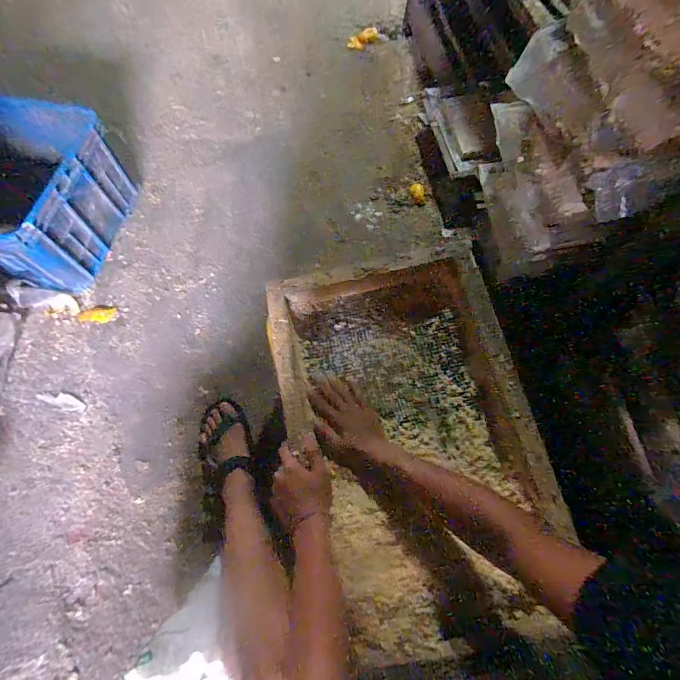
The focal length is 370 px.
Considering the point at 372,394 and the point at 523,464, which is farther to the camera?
the point at 372,394

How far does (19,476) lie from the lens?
817 mm

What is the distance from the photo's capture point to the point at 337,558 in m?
0.560

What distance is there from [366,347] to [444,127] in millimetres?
783

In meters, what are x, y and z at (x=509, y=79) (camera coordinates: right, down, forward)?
(0.337, -0.518, 0.731)

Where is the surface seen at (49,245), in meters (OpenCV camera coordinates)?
(-0.678, -0.222, 0.845)

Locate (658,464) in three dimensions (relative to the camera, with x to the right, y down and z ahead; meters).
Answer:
(0.390, 0.153, 0.464)

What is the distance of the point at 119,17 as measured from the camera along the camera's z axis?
1.385 m

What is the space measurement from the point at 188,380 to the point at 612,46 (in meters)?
1.005

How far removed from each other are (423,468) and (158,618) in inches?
24.18

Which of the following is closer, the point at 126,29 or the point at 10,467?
the point at 10,467

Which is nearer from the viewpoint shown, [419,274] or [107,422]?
[419,274]

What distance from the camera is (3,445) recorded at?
2.711 feet

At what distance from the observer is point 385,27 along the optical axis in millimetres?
1364

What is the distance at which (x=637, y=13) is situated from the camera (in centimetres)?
51.7

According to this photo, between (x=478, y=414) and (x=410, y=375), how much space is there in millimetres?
133

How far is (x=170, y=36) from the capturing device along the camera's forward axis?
138.3 centimetres

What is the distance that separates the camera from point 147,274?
1.014 m

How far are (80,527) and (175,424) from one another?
10.81 inches

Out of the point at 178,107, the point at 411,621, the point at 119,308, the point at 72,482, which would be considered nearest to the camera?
the point at 411,621

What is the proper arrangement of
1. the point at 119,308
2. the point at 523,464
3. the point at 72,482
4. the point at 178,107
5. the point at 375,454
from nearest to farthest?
the point at 523,464 → the point at 375,454 → the point at 72,482 → the point at 119,308 → the point at 178,107

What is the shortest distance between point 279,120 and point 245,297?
741mm

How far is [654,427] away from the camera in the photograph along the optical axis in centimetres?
47.2
